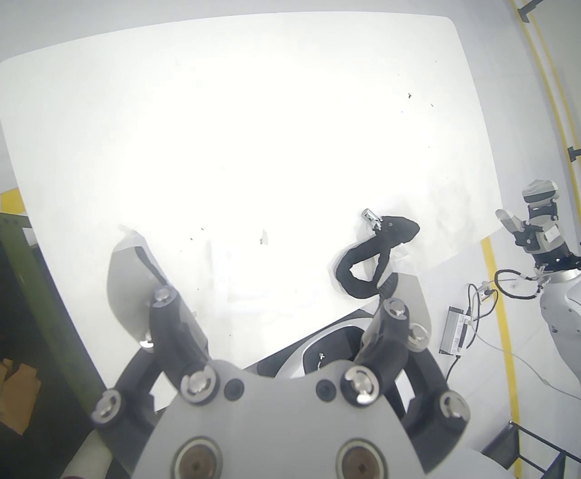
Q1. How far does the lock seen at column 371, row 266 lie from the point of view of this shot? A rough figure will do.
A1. 45 cm

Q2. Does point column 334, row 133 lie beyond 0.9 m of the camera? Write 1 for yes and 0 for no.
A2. 0

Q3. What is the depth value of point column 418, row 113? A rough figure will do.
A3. 48 cm

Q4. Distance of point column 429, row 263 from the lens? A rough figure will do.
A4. 50 cm

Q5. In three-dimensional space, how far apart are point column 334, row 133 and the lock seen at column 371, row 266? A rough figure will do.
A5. 28 cm

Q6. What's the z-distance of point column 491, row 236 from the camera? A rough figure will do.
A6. 144 cm

